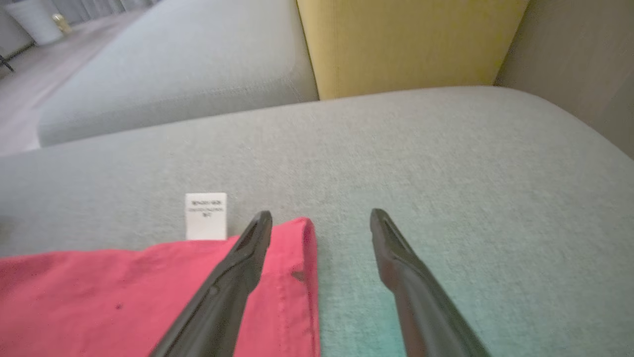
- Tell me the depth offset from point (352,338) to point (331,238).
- 3.7 cm
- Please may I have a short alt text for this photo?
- Open gripper above a pinkish-red cloth on a grey seat
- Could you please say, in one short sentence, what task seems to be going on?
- The gripper seems to be reaching toward a pinkish-red cloth on a grey padded seat, perhaps to pick it up.
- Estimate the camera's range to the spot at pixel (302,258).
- 14.0 cm
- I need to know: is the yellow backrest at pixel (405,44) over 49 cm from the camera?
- Nope
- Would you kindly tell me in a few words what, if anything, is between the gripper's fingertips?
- Nothing; the gripper is open.
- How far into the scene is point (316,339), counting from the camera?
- 12.6 cm
